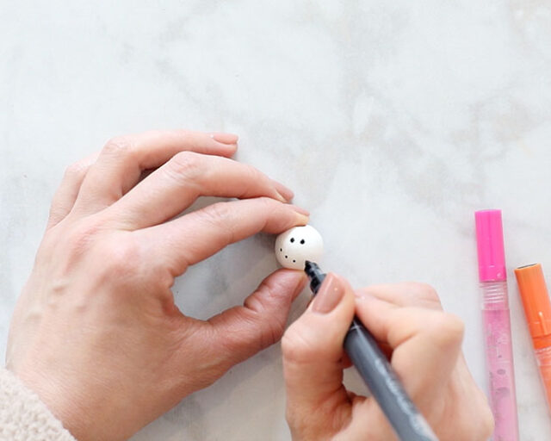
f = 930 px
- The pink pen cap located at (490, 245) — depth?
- around 14.3 inches
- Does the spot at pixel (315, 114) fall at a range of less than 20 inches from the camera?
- yes
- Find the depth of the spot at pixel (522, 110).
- around 14.7 inches
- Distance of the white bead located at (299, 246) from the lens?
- around 13.8 inches
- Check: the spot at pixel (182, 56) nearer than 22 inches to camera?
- yes
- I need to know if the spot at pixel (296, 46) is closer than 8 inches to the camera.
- no
